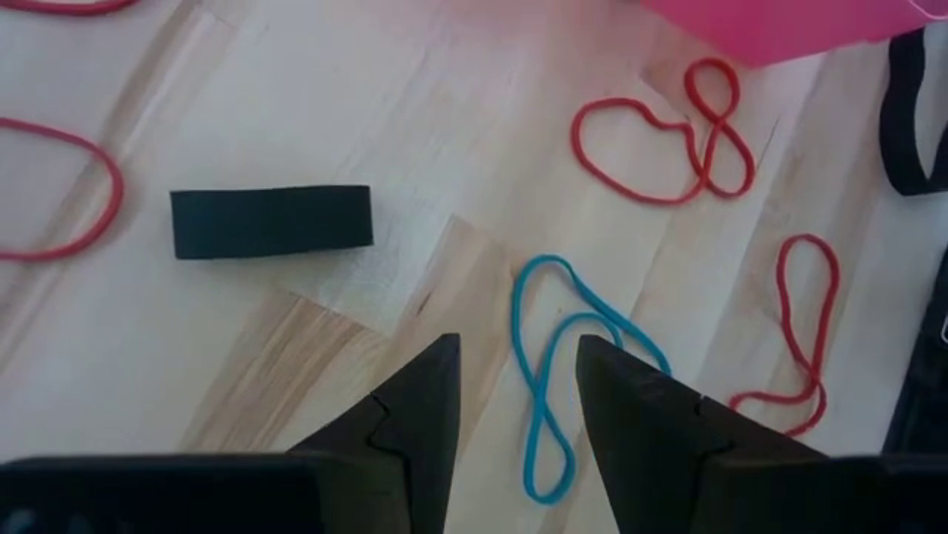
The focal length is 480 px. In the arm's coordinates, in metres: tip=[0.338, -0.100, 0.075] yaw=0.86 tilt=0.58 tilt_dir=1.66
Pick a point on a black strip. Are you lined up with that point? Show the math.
Black strip: pixel (255, 223)
Where the gripper would land: (429, 334)
Gap right in the picture ≈ -0.057 m
Gap up in the picture ≈ 0.034 m
Picture right, in the arm's axes = (cos(yaw), sin(yaw)) = (cos(0.86), sin(0.86)) = (0.652, 0.758)
Picture up, in the arm's axes = (-sin(yaw), cos(yaw)) = (-0.758, 0.652)
Move = gap right · picture right + gap up · picture up = -0.057 · (0.652, 0.758) + 0.034 · (-0.758, 0.652) = (-0.063, -0.021) m
New position = tip + move = (0.338, -0.100) + (-0.063, -0.021) = (0.275, -0.121) m
Length of the move = √((-0.063)² + (-0.021)²) = 0.066 m
Lined up (within 0.02 m)? 0.066 ≥ 0.02, so no
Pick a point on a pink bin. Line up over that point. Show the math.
Pink bin: pixel (765, 31)
Where the gripper would land: (429, 334)
Gap right in the picture ≈ 0.131 m
Gap up in the picture ≈ 0.122 m
Picture right, in the arm's axes = (cos(yaw), sin(yaw)) = (cos(0.86), sin(0.86)) = (0.652, 0.758)
Picture up, in the arm's axes = (-sin(yaw), cos(yaw)) = (-0.758, 0.652)
Move = gap right · picture right + gap up · picture up = 0.131 · (0.652, 0.758) + 0.122 · (-0.758, 0.652) = (-0.007, 0.179) m
New position = tip + move = (0.338, -0.100) + (-0.007, 0.179) = (0.331, 0.079) m
Length of the move = √((-0.007)² + 0.179²) = 0.179 m
Lined up before the move (within 0.02 m)? 0.179 ≥ 0.02, so no
